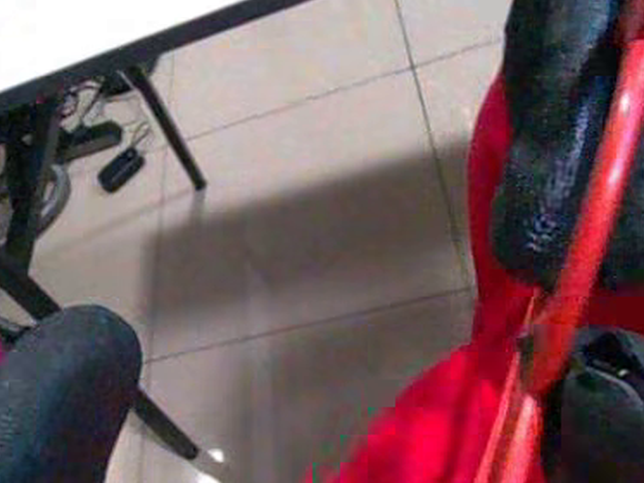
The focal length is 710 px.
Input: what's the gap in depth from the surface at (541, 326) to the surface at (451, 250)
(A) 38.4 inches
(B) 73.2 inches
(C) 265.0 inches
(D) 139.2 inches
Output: A
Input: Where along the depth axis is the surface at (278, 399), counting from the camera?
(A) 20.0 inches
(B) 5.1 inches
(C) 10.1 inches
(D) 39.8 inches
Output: D
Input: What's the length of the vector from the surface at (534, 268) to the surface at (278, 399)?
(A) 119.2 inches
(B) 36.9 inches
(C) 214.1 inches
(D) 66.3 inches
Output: B
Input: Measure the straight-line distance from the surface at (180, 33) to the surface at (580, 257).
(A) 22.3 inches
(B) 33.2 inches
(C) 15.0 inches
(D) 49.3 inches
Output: C
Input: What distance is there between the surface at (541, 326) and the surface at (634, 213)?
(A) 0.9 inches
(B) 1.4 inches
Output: A
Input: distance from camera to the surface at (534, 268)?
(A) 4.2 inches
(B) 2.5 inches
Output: A
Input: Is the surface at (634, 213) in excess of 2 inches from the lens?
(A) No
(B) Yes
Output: B
